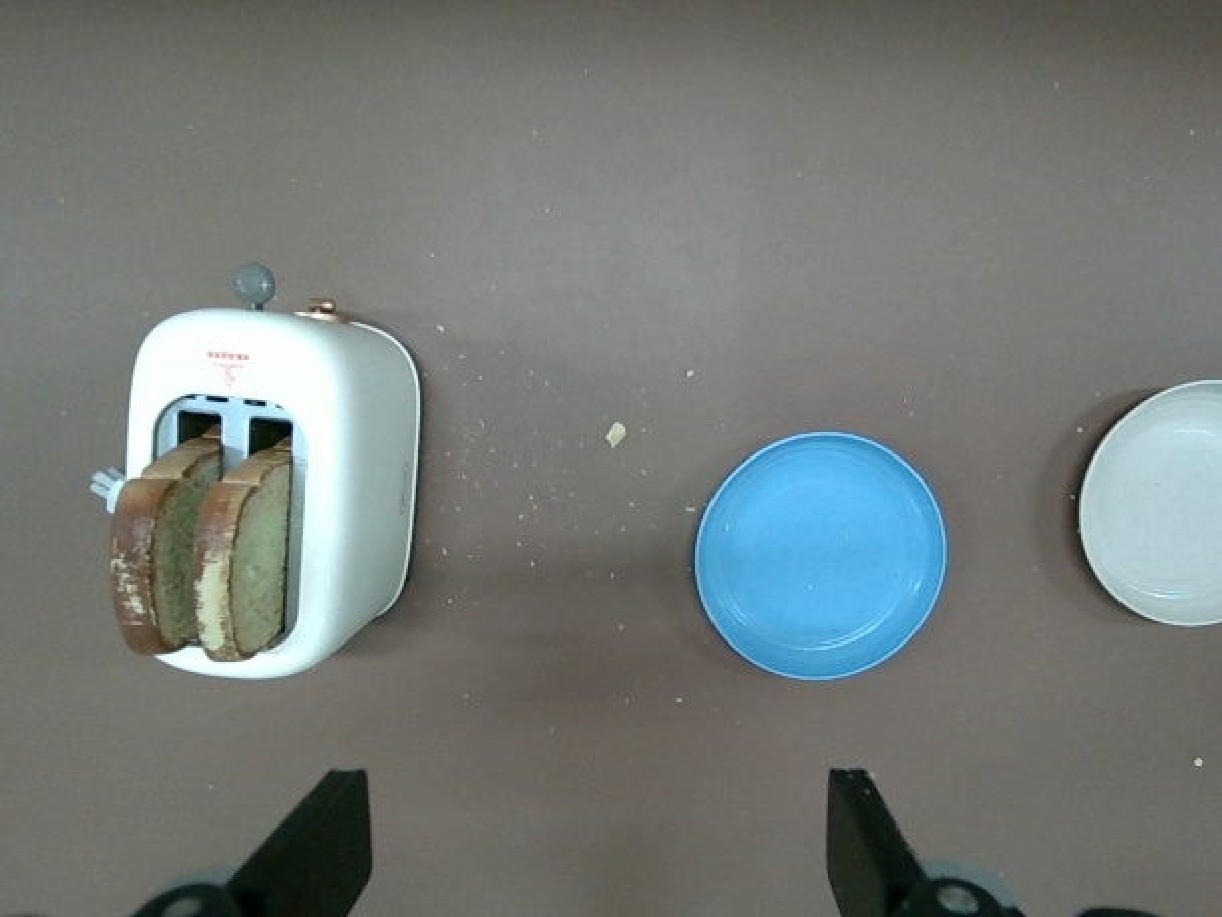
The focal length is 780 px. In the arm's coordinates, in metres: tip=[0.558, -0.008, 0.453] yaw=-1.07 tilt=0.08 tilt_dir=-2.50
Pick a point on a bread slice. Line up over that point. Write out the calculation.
Bread slice: pixel (157, 503)
Where the gripper would land: (631, 474)
Error right in the image: about -0.237 m
Error up in the image: about 0.021 m (as if seen from straight overhead; perspective puts the point's pixel below the landing spot)
Image right, in the arm's axes = (cos(yaw), sin(yaw)) = (cos(-1.07), sin(-1.07)) = (0.480, -0.877)
Image up, in the arm's axes = (-sin(yaw), cos(yaw)) = (0.877, 0.480)
Move = error right * image right + error up * image up = -0.237 * (0.480, -0.877) + 0.021 * (0.877, 0.480) = (-0.095, 0.218) m
Goal = tip + move = (0.558, -0.008) + (-0.095, 0.218) = (0.463, 0.210) m
Distance to move = sqrt((-0.095)^2 + 0.218^2) = 0.238 m
Lined up before moving (within 0.02 m)? 0.238 >= 0.02, so no
